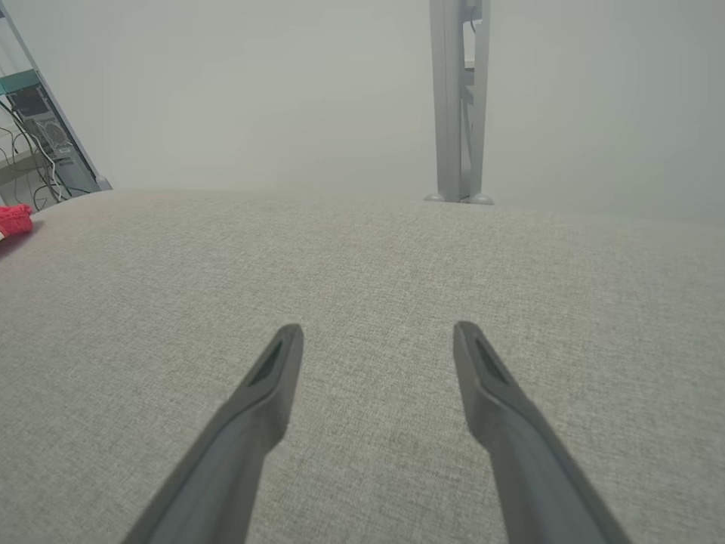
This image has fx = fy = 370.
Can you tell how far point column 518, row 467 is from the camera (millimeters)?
64 mm.
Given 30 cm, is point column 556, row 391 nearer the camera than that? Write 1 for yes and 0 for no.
1
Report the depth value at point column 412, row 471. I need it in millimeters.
129 mm.
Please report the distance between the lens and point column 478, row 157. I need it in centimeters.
57.4 cm.
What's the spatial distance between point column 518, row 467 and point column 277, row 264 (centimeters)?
22.4 cm.
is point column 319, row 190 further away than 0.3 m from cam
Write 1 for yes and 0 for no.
1
